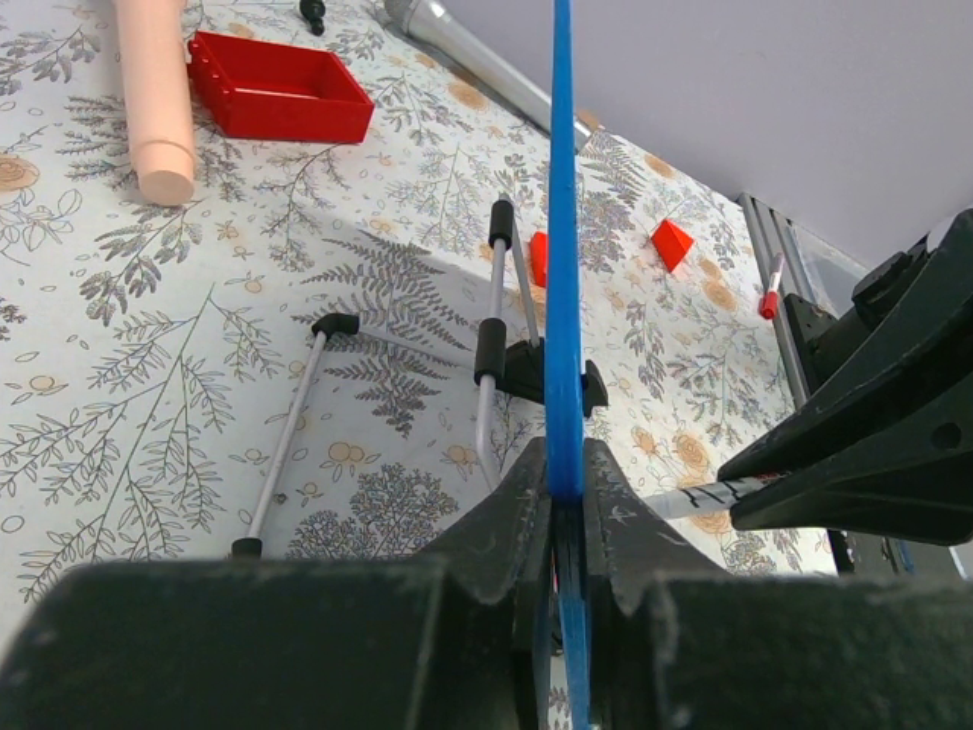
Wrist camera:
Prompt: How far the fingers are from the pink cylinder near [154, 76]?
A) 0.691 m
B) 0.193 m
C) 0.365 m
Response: C)

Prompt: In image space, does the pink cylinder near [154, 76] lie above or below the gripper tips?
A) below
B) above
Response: B)

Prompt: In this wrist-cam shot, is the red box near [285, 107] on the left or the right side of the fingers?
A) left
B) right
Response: A)

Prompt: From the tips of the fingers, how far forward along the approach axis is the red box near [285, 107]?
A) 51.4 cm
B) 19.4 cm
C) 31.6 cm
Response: C)

